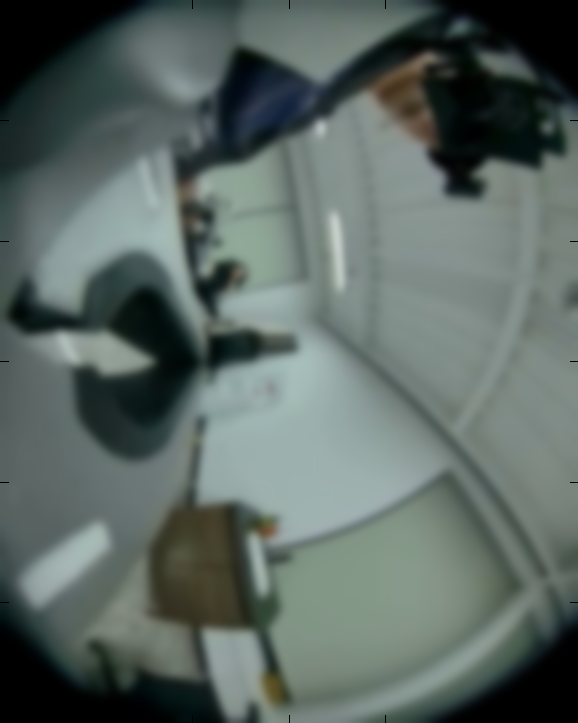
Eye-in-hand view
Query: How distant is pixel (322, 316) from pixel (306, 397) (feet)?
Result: 8.3
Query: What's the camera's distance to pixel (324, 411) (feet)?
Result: 6.4
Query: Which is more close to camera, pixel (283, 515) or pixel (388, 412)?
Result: pixel (283, 515)
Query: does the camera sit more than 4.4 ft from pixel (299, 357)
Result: Yes
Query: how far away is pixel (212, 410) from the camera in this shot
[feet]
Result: 6.7
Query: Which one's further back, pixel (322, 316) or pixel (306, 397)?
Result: pixel (322, 316)
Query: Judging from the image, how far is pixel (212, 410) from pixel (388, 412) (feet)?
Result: 7.1
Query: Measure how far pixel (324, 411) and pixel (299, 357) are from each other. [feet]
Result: 4.0
